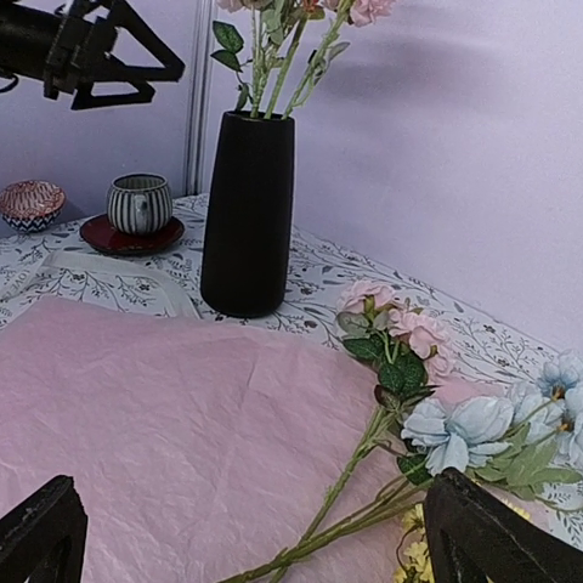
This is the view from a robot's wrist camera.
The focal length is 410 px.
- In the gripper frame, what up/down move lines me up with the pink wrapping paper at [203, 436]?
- The gripper should go 14.2 cm down.
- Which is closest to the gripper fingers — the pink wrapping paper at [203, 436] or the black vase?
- The pink wrapping paper is closer.
